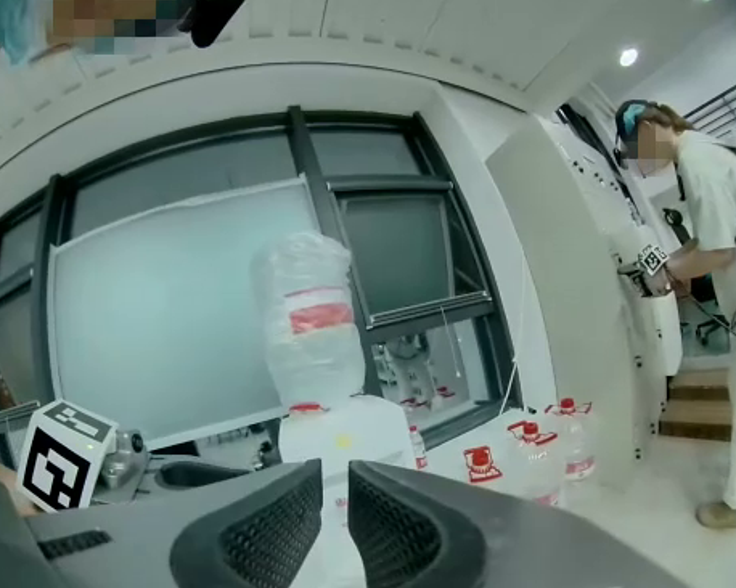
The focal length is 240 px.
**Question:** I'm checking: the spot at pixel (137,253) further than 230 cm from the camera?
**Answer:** No

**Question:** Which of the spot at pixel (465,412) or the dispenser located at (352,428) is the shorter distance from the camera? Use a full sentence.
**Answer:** Of the spot at pixel (465,412) and the dispenser located at (352,428), nearest the camera position is the dispenser located at (352,428).

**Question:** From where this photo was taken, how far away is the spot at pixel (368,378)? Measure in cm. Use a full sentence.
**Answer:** The estimated depth of the spot at pixel (368,378) from the camera is 113.6 cm.

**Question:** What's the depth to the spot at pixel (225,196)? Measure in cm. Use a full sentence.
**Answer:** Relative to the camera, the spot at pixel (225,196) sits at a depth of 127.1 cm.

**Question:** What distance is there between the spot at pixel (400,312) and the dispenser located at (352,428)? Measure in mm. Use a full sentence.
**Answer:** Measured point to point, the spot at pixel (400,312) and the dispenser located at (352,428) are 860 mm apart.

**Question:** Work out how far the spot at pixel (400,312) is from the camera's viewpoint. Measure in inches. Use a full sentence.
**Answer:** In camera coordinates, the spot at pixel (400,312) has a depth of 51.5 in.

